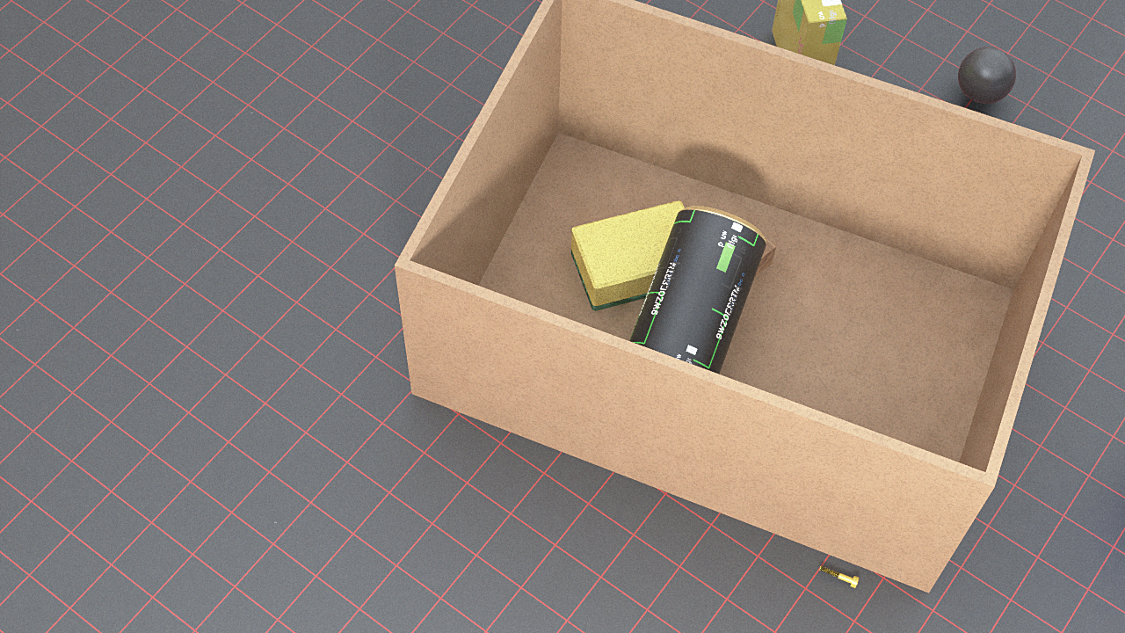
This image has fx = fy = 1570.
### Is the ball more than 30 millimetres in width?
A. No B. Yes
B.

